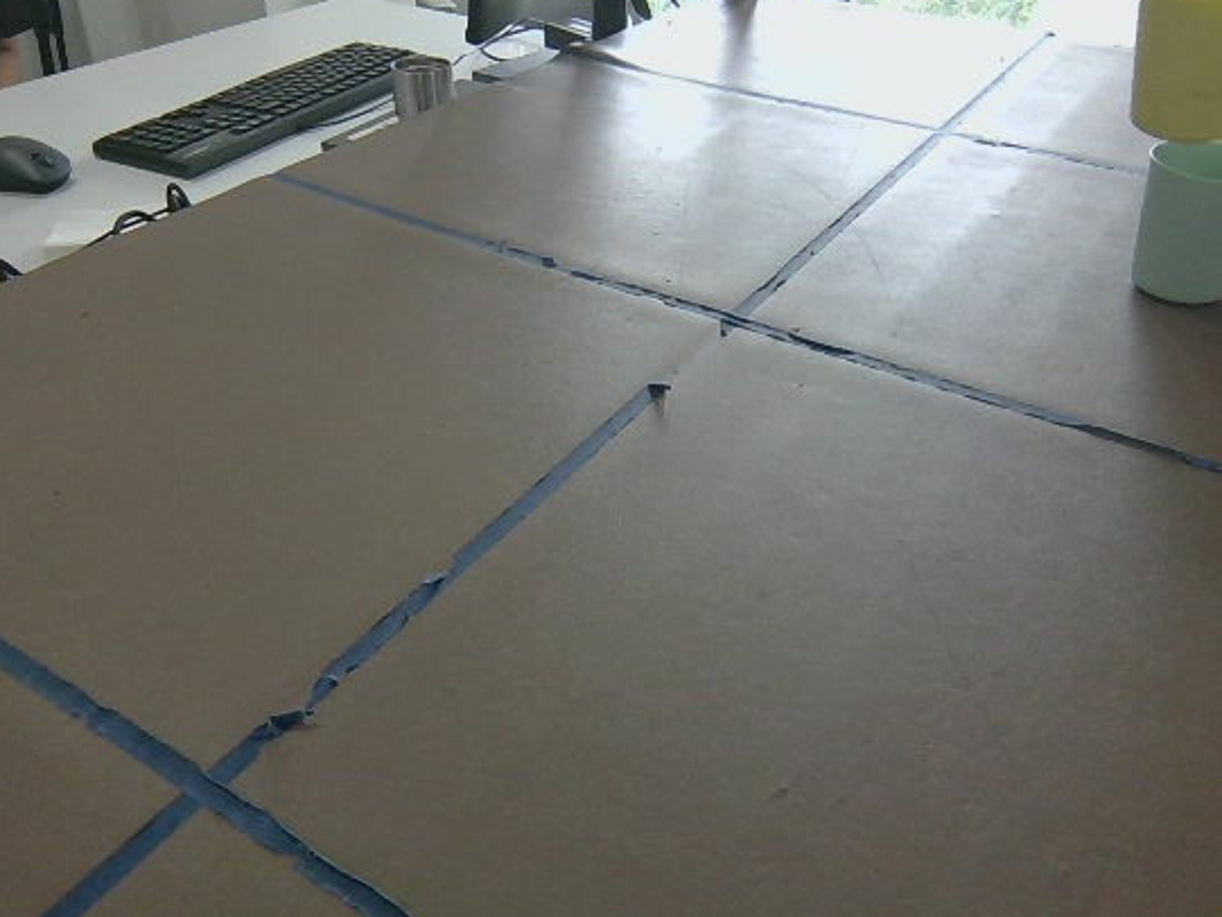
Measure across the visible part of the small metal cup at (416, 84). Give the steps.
Real span ~ 5.2 cm
Endpoints: (395, 87), (451, 80)
Span in the image = sqrt((451 - 395)**2 + (87 - 80)**2) = 56 px
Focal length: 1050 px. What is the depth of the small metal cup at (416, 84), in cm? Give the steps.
Distance = focal length * real span / span in the image = 1050 * 5.2 / 56 = 97.5 cm
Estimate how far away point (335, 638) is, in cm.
41.4
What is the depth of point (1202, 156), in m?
0.645
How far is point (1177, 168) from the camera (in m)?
0.649
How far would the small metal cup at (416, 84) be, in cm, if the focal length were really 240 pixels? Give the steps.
Distance = focal length * real span / span in the image = 240 * 5.2 / 56 = 22.3 cm
